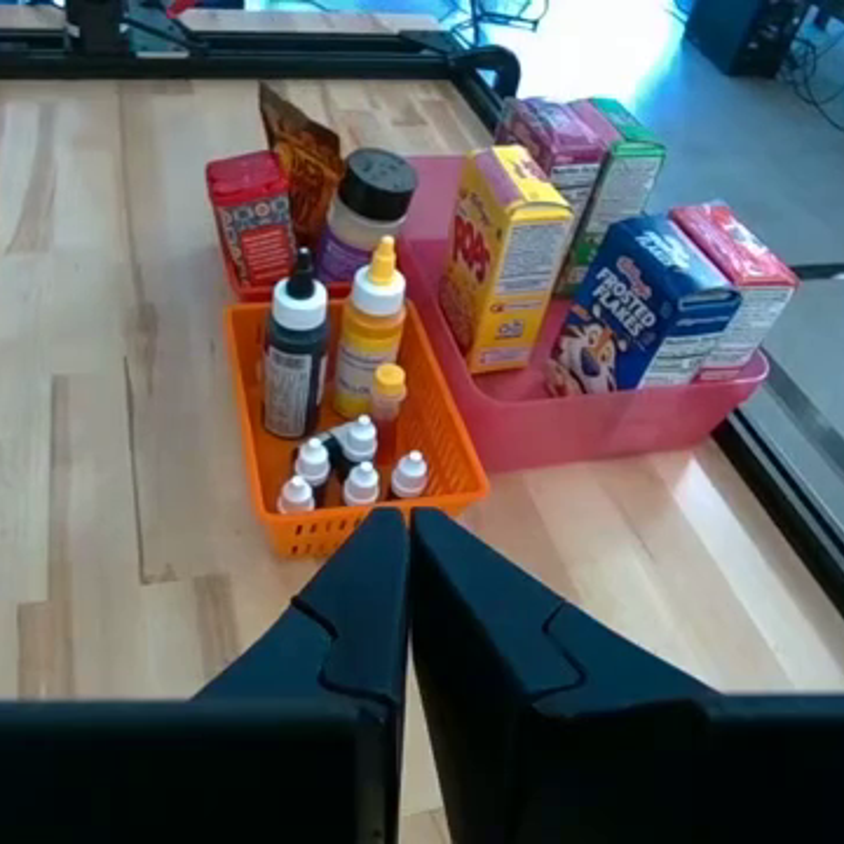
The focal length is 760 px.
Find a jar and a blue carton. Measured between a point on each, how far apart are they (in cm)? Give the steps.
Jar: pixel (366, 212), depth ≈ 44.2 cm
Blue carton: pixel (652, 308), depth ≈ 39.4 cm
Gap across the image ≈ 16.0 cm
Depth gap = 44.2 - 39.4 = 4.8 cm
Distance = √(gap across the image² + depth gap²) = √(16.0² + 4.8²) = 16.7 cm
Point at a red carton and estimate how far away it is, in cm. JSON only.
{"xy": [746, 261], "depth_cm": 40.2}
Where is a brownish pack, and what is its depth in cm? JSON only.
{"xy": [298, 139], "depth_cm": 48.6}
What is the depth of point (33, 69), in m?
0.707
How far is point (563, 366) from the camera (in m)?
0.474
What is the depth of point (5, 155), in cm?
61.7
